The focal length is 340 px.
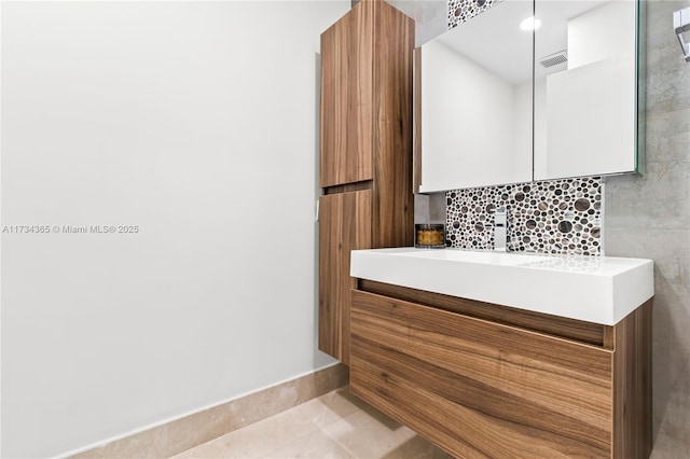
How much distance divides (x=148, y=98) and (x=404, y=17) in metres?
1.11

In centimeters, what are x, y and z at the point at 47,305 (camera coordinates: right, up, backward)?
(-93, -24, -106)

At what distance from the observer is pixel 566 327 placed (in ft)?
2.37

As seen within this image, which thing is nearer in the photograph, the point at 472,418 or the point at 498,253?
the point at 472,418

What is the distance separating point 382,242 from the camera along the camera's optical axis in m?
1.38

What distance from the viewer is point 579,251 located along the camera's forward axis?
1096 millimetres

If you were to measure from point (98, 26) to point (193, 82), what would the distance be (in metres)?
0.32

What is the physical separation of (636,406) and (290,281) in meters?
1.24

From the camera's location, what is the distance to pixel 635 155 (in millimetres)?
937

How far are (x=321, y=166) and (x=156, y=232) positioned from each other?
0.76 m

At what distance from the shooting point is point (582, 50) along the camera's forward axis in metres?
1.04

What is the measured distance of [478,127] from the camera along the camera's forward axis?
1.30 meters

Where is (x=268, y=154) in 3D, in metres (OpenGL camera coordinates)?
(-0.34, 0.33, -1.50)

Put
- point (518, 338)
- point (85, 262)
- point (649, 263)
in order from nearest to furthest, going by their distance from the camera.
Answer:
point (518, 338) < point (649, 263) < point (85, 262)

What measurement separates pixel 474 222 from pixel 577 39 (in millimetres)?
683

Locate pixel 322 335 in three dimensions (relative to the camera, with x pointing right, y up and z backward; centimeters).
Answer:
(-10, -50, -160)

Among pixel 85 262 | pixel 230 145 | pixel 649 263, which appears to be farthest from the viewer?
pixel 230 145

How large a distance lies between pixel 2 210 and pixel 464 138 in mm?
1554

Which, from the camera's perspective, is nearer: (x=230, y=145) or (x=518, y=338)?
(x=518, y=338)

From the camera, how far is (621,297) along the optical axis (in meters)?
0.68

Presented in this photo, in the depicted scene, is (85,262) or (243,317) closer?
(85,262)

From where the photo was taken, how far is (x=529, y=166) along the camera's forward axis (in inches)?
45.8

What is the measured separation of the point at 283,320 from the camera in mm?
1559
